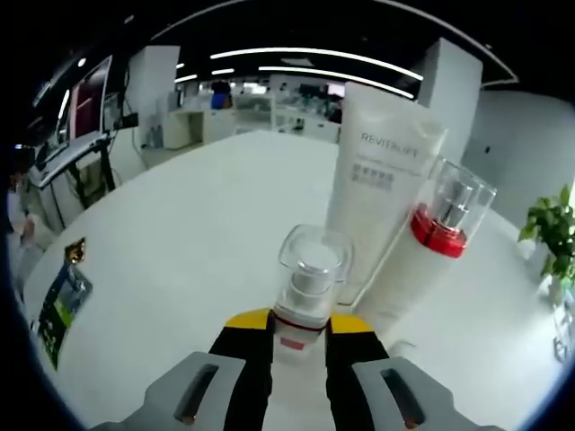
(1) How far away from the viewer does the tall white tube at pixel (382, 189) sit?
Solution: Approximately 0.088 m.
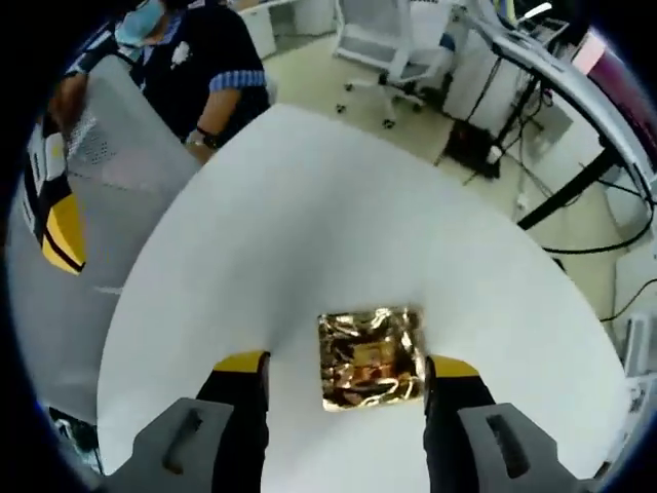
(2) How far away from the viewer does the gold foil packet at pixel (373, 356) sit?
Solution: Approximately 0.120 m.
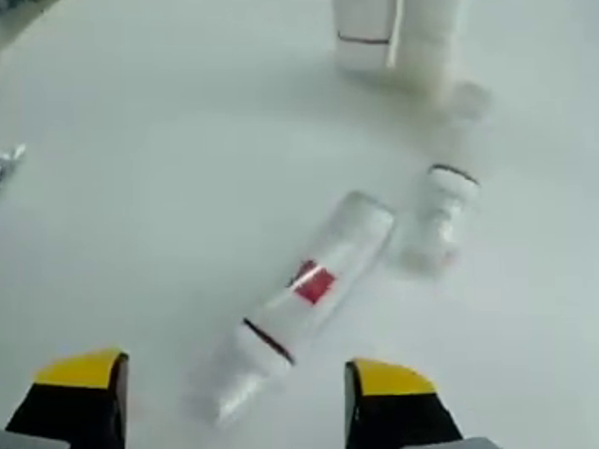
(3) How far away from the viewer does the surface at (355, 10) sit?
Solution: Approximately 0.197 m.
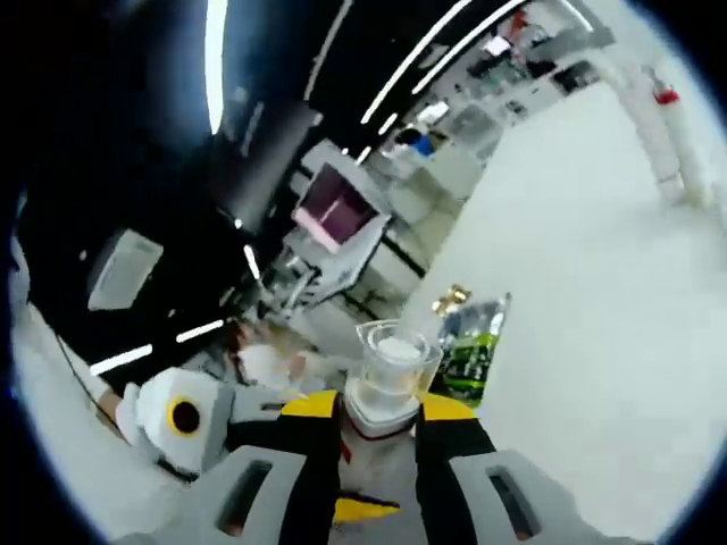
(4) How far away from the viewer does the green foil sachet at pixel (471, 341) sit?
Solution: Approximately 0.293 m.
